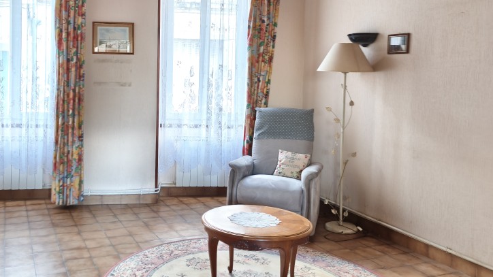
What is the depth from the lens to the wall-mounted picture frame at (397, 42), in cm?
406.4
